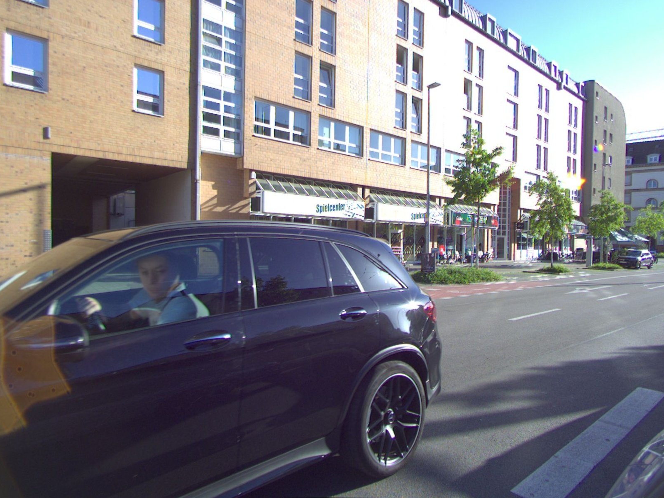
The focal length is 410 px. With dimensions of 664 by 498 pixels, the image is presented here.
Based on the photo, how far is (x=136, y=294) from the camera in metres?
3.23

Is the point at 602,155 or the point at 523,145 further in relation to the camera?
the point at 602,155

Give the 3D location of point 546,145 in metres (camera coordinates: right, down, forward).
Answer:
(21.03, -9.77, 40.60)

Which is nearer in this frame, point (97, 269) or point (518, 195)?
point (97, 269)

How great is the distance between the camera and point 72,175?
2010cm

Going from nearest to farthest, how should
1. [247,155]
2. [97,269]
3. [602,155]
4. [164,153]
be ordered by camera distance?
[97,269] → [164,153] → [247,155] → [602,155]

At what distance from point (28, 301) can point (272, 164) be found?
1764 centimetres

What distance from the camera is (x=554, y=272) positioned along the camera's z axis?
26114 mm

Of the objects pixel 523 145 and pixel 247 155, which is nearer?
pixel 247 155

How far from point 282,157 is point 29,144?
1010cm

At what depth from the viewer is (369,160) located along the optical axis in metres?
24.1

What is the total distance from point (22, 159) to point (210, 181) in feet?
22.6

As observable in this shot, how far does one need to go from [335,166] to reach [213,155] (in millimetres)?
6811

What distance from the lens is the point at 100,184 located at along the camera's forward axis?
23604mm

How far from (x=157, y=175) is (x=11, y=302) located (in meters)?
19.1

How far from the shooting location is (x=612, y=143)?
50911 mm

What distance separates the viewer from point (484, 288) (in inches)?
610

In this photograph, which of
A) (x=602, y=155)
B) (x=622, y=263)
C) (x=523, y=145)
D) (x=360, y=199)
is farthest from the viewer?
(x=602, y=155)

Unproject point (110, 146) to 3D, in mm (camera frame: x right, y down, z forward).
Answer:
(-8198, -3647, 15078)

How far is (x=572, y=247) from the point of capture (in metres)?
47.4

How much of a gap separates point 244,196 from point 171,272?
1800 cm

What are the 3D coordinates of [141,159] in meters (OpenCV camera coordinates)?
(-7.40, -3.32, 15.81)

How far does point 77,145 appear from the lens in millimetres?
14396
